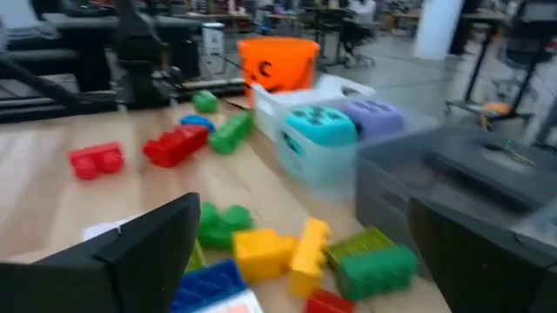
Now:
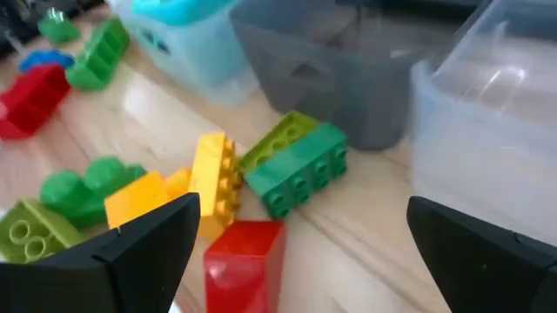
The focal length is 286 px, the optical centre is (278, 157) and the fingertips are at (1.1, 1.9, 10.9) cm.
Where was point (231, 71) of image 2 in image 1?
[335, 183]
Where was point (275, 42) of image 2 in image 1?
[385, 179]
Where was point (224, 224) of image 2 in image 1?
[312, 286]
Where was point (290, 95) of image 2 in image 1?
[376, 214]
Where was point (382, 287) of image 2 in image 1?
out of view
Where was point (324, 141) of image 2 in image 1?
[399, 258]
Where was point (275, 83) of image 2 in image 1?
[369, 203]
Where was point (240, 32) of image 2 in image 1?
[361, 164]
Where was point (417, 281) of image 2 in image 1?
out of view
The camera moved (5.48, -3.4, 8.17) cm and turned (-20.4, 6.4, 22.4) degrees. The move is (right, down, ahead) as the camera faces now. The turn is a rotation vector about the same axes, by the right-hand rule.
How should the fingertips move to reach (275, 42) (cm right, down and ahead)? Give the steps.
In image 1: (385, 179)
Lens distortion: small
Corrected for the turn = (385, 179) rotated by (20.4, -6.4, -22.4) degrees = (336, 40)
Disparity in x = 336 − 275 = 61 px
Pixels from centre = 336 − 278 = 58 px
Depth = (focal length × move right − pixels from centre × move ahead) ÷ disparity = (286 × 5.48 − 58 × 8.17) ÷ 61 = (1567.28 − 473.86) ÷ 61 = 1093.42 ÷ 61 = 17.9 cm
Right of the camera = (x − centre x) × depth ÷ focal length = (275 − 278) × 17.9 ÷ 286 = -0.2 cm
Down from the camera = (y − centre y) × depth ÷ focal length = (42 − 157) × 17.9 ÷ 286 = -7.2 cm
From the fingertips = (right, down, depth) − fingertips = (-0.2, -7.2, 17.9) − (1.1, 1.9, 10.9) = (-1.3, -9.1, 7.0) cm
Between the fingers? no
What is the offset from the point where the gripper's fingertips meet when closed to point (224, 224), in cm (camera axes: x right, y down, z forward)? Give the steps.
In image 1: (312, 286)
Lens distortion: small
Corrected for the turn = (312, 286) rotated by (20.4, -6.4, -22.4) degrees = (302, 164)
Disparity in x = 302 − 224 = 78 px
Pixels from centre = 302 − 278 = 24 px
Depth = (focal length × move right − pixels from centre × move ahead) ÷ disparity = (286 × 5.48 − 24 × 8.17) ÷ 78 = (1567.28 − 196.08) ÷ 78 = 1371.2 ÷ 78 = 17.6 cm
Right of the camera = (x − centre x) × depth ÷ focal length = (224 − 278) × 17.6 ÷ 286 = -3.3 cm
Down from the camera = (y − centre y) × depth ÷ focal length = (224 − 157) × 17.6 ÷ 286 = 4.1 cm
From the fingertips = (right, down, depth) − fingertips = (-3.3, 4.1, 17.6) − (1.1, 1.9, 10.9) = (-4.4, 2.2, 6.7) cm
Between the fingers? no
